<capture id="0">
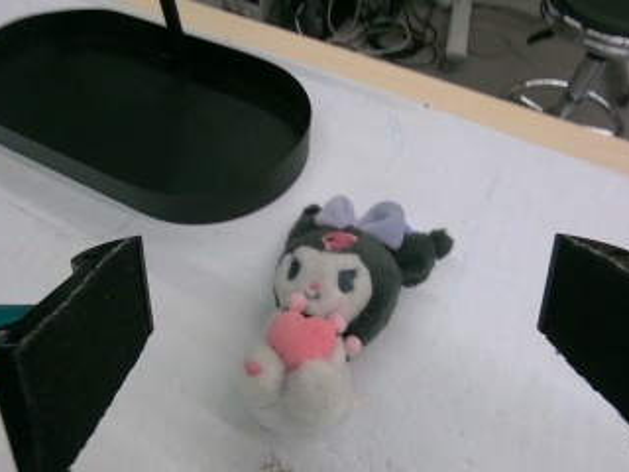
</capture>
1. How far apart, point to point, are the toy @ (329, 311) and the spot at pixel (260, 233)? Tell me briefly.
Best guess: 99 millimetres.
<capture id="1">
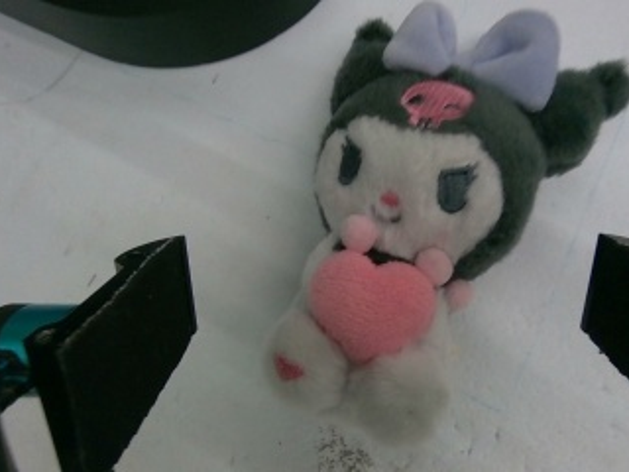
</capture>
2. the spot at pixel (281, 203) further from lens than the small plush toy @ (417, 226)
Yes
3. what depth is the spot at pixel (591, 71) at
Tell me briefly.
Somewhere near 123 millimetres.
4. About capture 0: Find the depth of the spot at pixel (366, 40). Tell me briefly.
Estimated at 1561 millimetres.
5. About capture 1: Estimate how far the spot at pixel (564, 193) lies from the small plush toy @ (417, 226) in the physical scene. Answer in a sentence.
That's roughly 83 millimetres.
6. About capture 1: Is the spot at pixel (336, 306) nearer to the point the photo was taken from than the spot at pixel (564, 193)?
Yes
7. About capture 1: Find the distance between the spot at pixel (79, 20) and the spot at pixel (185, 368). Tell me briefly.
Just about 125 millimetres.
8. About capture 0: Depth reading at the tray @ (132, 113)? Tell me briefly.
337 millimetres from the camera.
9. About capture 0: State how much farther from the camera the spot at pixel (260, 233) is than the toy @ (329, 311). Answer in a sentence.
The gap is 82 millimetres.
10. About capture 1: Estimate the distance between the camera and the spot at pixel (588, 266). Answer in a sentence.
The depth is 144 millimetres.
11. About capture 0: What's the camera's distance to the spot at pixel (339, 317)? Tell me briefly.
190 millimetres, roughly.
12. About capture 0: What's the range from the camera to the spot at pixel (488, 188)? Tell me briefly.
Approximately 305 millimetres.
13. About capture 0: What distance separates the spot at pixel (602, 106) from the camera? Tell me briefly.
1243 millimetres, roughly.
